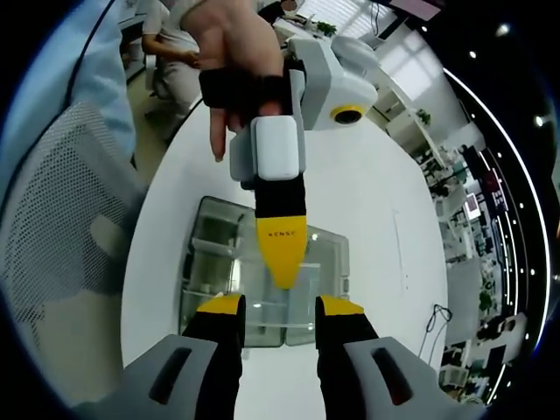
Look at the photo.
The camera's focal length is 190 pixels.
(1) how far apart point (241, 208) and point (277, 136)
A) 63.3 centimeters
B) 38.5 centimeters
C) 14.2 centimeters
D) 23.4 centimeters
Solution: C
(2) how far apart point (262, 283) and point (427, 278)
A) 255.0 centimeters
B) 62.1 centimeters
C) 125.9 centimeters
D) 516.8 centimeters
Solution: B
(3) how far apart point (390, 104) and point (187, 180)
A) 109.6 centimeters
B) 484.7 centimeters
C) 52.1 centimeters
D) 230.5 centimeters
Solution: B
(4) Where along the depth axis is point (427, 278), counting from the camera?
A) 92.0 centimeters
B) 335.7 centimeters
C) 48.2 centimeters
D) 175.7 centimeters
Solution: C
(5) Looking at this photo, is point (187, 180) or point (135, 289) farther from where the picture was taken?
A) point (187, 180)
B) point (135, 289)
Solution: A
(6) What's the camera depth reading for point (390, 104)?
A) 327.9 centimeters
B) 599.6 centimeters
Solution: A
(7) 20 centimeters — is point (277, 136) closer than that to the camera?
A) Yes
B) No
Solution: A
(8) Camera-to-point (262, 283) range?
A) 10.6 centimeters
B) 15.8 centimeters
C) 34.9 centimeters
D) 23.5 centimeters
Solution: D
